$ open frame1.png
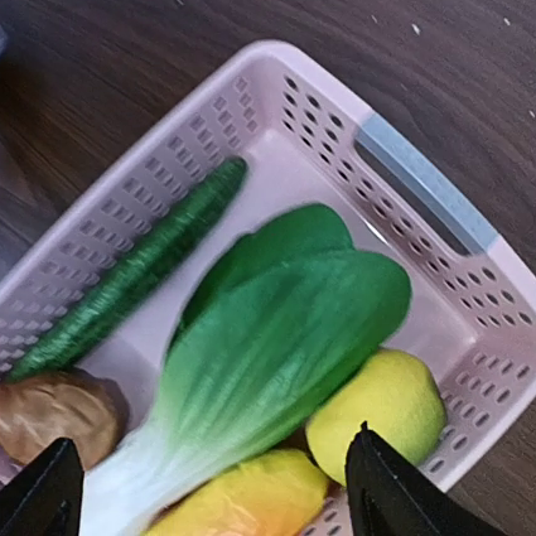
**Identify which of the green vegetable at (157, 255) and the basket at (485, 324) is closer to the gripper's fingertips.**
green vegetable

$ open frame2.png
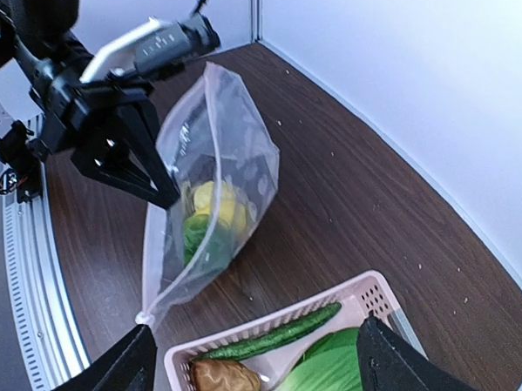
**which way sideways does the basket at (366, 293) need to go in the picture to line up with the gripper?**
left

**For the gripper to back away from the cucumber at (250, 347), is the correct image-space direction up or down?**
up

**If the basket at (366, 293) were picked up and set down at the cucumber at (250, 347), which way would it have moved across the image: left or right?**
left

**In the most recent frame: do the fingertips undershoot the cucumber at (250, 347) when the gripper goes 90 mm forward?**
Yes

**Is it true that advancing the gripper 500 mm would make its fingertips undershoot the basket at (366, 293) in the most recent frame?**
No

